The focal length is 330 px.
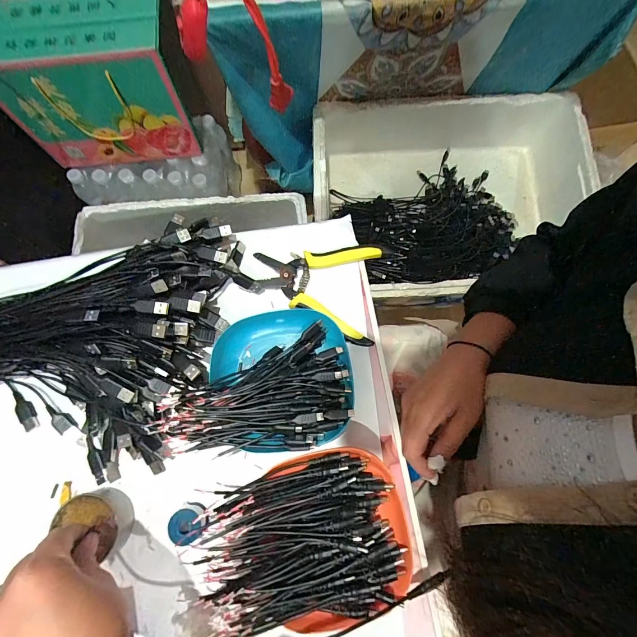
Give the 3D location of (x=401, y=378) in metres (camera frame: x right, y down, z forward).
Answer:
(0.098, 0.071, 0.390)

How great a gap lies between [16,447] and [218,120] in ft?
2.539

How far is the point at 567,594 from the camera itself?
24.7cm

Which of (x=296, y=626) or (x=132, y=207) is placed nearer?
(x=296, y=626)

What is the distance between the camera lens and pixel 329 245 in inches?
15.47

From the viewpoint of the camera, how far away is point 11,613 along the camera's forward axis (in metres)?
0.201

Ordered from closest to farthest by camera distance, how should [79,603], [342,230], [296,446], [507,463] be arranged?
[79,603], [507,463], [296,446], [342,230]

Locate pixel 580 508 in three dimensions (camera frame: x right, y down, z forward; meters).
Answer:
(0.155, 0.112, 0.194)

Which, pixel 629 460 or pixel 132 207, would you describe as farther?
pixel 132 207

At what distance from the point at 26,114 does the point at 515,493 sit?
933 millimetres

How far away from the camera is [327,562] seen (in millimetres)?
282

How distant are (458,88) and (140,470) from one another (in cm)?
88.5

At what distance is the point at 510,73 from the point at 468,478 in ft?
2.452

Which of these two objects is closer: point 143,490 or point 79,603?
point 79,603

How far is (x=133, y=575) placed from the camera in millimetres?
314

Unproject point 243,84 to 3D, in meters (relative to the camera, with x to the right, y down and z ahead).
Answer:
(-0.130, -0.402, 0.566)

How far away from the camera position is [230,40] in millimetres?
479

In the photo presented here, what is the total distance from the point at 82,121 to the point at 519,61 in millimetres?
851

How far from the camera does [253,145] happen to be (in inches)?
28.18

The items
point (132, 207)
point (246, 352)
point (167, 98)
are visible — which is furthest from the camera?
point (132, 207)

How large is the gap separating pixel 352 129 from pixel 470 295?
0.573 metres

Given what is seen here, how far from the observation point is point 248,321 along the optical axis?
350mm

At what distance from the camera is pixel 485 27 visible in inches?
22.12
